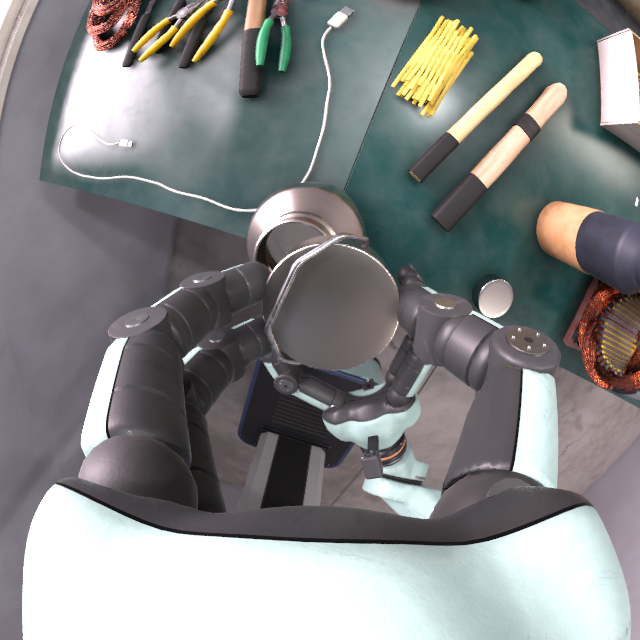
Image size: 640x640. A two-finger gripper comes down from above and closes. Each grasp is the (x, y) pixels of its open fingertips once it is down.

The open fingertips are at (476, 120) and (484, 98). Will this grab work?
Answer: No

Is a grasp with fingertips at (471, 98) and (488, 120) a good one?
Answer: Yes

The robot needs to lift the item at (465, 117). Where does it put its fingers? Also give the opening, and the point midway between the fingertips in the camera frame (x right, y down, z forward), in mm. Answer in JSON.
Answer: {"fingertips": [[470, 94], [494, 120]], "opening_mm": 41, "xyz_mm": [184, -241, 247]}

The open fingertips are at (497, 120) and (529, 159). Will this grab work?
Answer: Yes

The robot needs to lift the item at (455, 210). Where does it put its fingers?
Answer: [[494, 131], [519, 161]]

